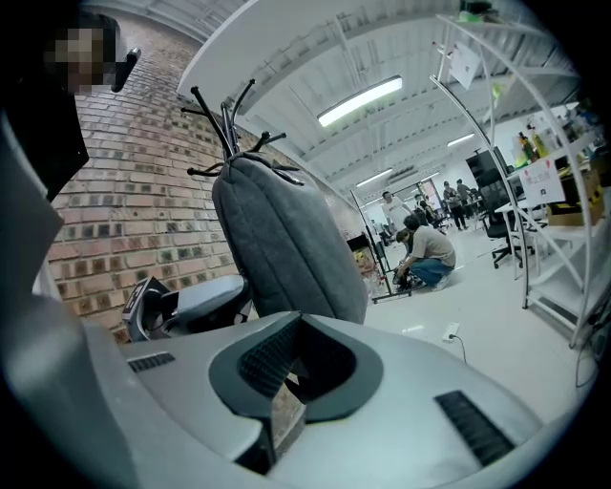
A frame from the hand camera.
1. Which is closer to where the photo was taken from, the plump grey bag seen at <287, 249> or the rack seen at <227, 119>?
The plump grey bag
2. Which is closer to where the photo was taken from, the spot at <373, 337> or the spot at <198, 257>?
The spot at <373, 337>
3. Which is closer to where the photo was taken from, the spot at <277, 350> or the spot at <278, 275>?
The spot at <277, 350>
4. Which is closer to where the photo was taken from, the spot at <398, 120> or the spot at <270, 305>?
The spot at <270, 305>
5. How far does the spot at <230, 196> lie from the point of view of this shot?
~17.5cm
